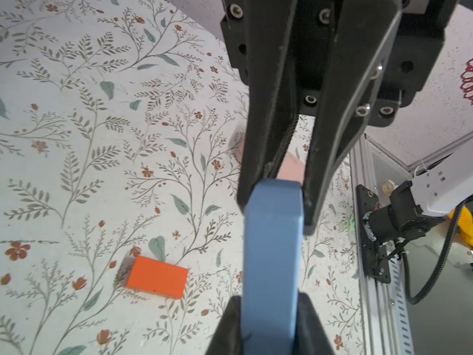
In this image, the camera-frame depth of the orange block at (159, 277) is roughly 0.287 m.
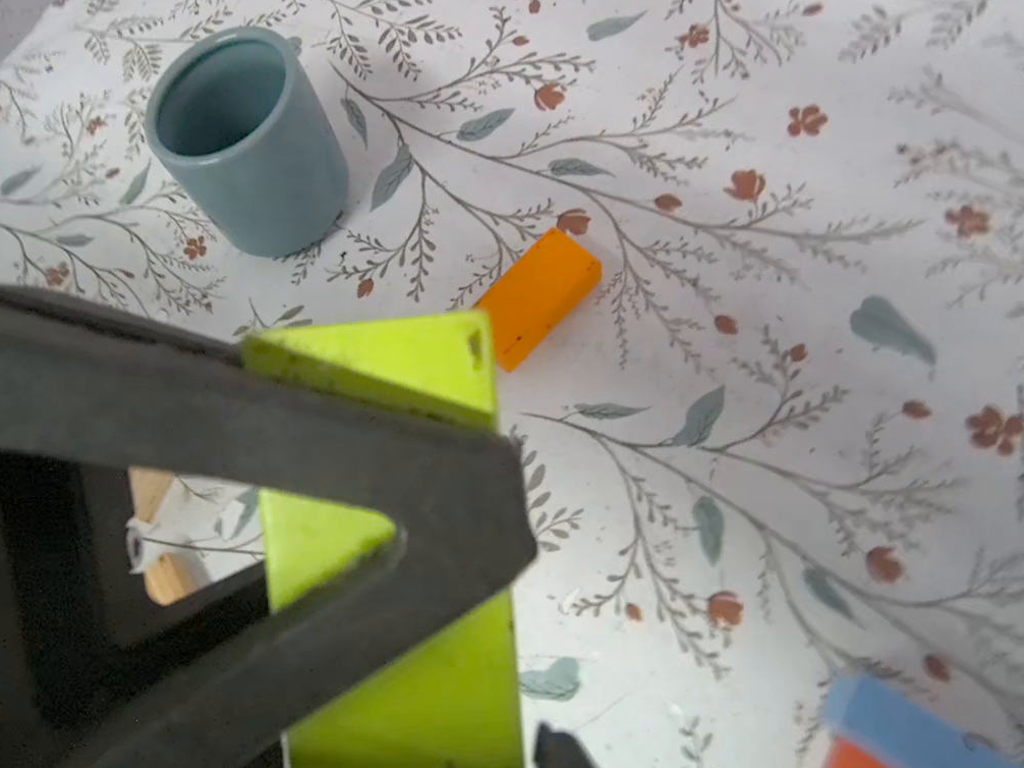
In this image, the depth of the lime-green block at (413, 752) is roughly 0.085 m.
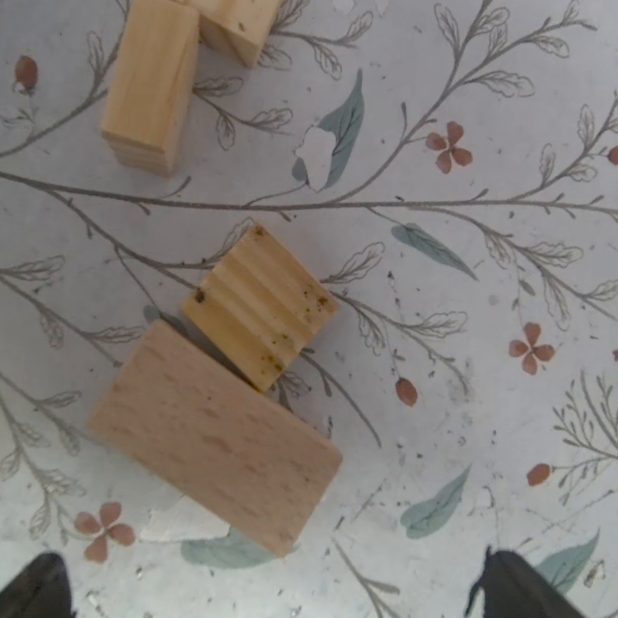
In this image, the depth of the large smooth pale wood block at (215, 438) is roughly 0.126 m.
